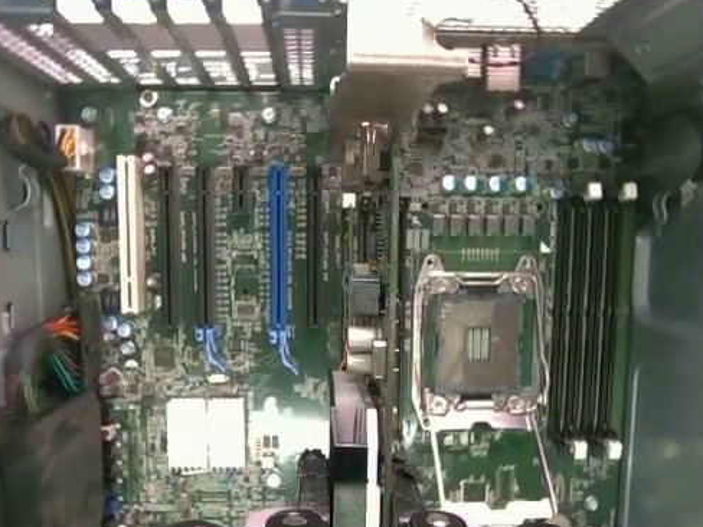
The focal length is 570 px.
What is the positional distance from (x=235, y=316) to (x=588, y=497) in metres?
0.240

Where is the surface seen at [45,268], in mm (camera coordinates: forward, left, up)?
(295, 163, -3)

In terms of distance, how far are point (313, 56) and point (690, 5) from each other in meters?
0.153

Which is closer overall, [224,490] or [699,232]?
[699,232]

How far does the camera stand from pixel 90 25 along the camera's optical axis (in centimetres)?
22.6

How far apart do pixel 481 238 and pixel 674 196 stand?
100 millimetres

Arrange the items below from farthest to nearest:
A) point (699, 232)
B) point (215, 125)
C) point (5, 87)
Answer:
1. point (215, 125)
2. point (699, 232)
3. point (5, 87)

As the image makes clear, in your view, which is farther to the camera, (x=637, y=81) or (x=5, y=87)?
(x=637, y=81)

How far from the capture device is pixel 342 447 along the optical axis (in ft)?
0.418

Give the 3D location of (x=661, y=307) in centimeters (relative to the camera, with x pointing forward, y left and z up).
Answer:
(31.3, -16.9, -2.4)

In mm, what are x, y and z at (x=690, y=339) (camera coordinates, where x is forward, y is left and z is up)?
(287, -170, -38)

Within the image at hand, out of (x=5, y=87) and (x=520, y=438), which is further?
(x=520, y=438)

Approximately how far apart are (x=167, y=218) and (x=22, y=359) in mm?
104

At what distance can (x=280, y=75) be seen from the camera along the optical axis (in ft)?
0.965

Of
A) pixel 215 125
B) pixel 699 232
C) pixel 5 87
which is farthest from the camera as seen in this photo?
pixel 215 125

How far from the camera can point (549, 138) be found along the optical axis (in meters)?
0.332

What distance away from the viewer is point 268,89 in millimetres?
321

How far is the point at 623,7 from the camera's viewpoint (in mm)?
259

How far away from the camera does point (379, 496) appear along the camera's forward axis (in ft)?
0.411

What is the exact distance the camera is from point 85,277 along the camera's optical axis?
1.016 ft

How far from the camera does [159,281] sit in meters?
0.316

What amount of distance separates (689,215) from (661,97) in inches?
2.65

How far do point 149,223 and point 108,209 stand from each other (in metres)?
0.023
